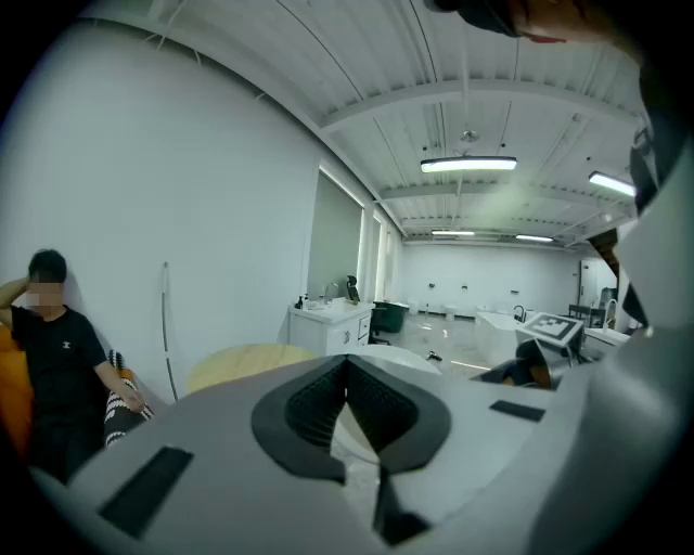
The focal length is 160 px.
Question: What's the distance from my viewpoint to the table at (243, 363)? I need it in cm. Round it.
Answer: 62 centimeters

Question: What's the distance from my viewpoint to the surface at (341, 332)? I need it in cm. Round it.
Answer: 147 centimeters

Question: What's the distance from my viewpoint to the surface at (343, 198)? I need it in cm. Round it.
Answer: 247 centimeters

